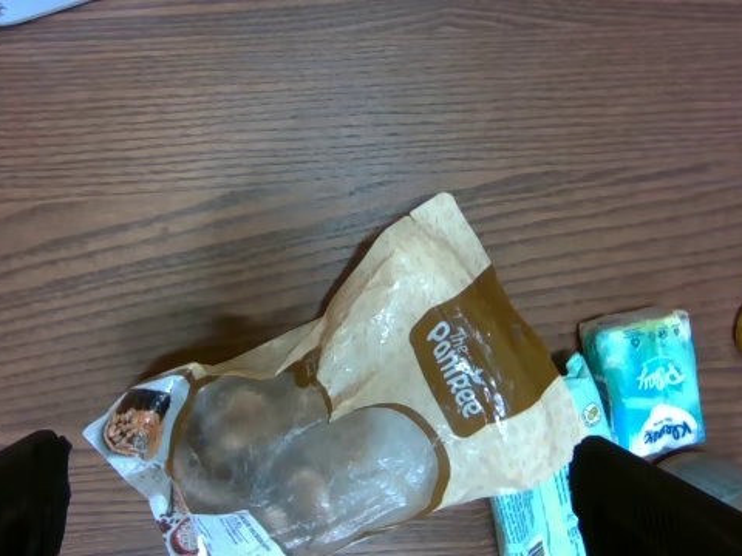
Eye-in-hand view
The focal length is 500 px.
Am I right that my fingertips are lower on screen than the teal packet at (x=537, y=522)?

No.

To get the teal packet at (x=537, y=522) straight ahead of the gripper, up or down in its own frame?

Down.

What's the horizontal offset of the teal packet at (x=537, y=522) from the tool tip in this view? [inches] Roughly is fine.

Right 4 inches.

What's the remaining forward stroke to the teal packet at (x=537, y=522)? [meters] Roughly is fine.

0.12 meters.

